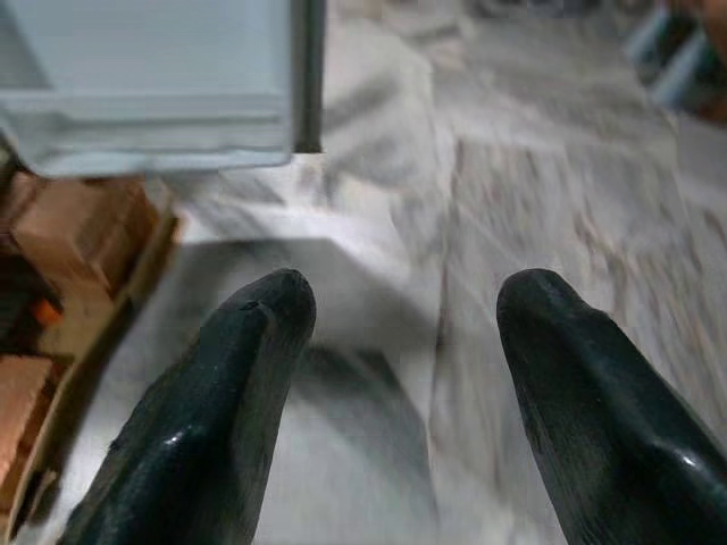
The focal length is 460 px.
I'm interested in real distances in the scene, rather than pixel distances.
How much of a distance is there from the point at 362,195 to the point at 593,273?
54.6 centimetres

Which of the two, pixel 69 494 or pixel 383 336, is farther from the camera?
pixel 383 336

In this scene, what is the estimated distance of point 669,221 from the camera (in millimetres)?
1164

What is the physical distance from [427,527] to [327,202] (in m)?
0.659

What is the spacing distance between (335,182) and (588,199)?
2.107 ft

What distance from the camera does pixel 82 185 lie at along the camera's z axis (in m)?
0.729

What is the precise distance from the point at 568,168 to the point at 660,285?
1.234 ft

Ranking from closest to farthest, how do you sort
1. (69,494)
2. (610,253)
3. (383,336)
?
1. (69,494)
2. (383,336)
3. (610,253)

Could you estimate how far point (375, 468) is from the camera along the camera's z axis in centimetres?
75.0

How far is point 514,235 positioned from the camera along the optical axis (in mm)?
1056

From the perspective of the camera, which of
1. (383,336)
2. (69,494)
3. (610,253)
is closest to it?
(69,494)

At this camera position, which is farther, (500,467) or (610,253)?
(610,253)

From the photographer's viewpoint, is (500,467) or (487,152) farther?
(487,152)

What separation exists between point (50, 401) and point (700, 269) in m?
1.340

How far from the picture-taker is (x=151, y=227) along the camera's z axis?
0.873 metres

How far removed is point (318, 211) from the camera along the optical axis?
1.012 m

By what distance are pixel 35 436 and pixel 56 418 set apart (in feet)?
0.116

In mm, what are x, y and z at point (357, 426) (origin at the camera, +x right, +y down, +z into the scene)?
(-13, 272, 784)

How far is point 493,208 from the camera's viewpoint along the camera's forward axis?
1.095 metres

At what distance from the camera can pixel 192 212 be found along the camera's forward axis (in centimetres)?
96.2

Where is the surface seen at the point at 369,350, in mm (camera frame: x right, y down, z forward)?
(9, 155, 858)

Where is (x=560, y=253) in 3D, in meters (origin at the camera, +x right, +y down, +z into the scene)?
(0.445, -0.029, 1.046)

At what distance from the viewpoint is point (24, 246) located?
701 mm
